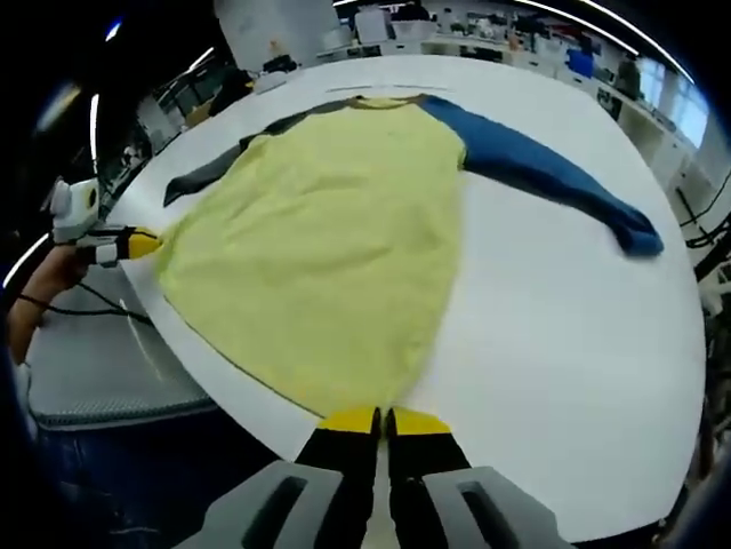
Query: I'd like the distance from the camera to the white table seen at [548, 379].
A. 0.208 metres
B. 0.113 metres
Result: B. 0.113 metres
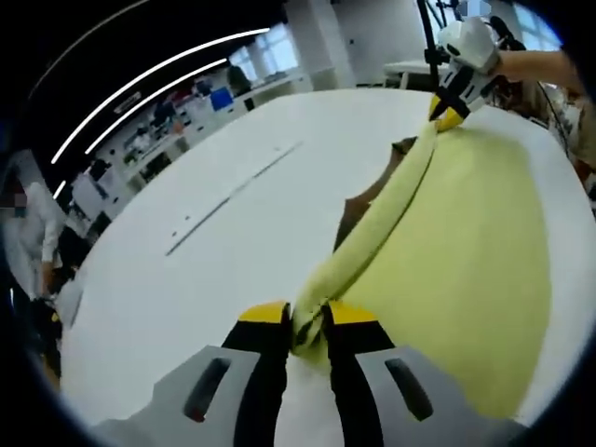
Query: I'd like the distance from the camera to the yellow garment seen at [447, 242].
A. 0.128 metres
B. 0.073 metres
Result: A. 0.128 metres
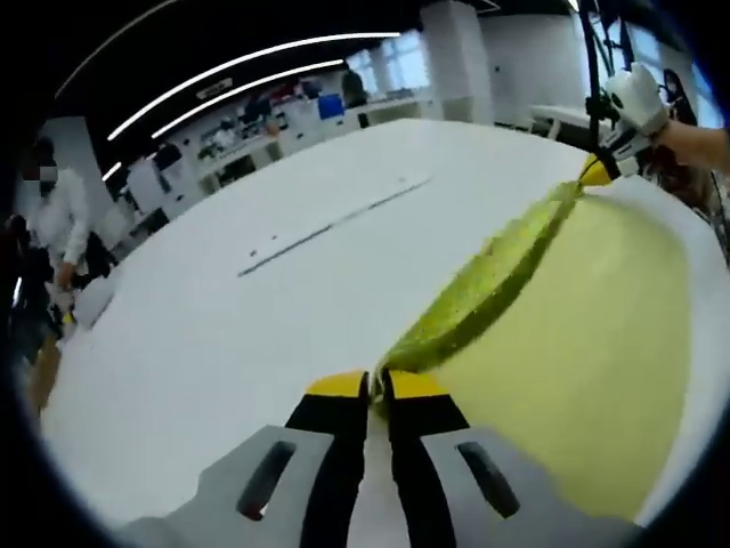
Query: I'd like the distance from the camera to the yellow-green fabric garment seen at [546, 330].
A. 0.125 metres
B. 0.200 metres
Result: A. 0.125 metres
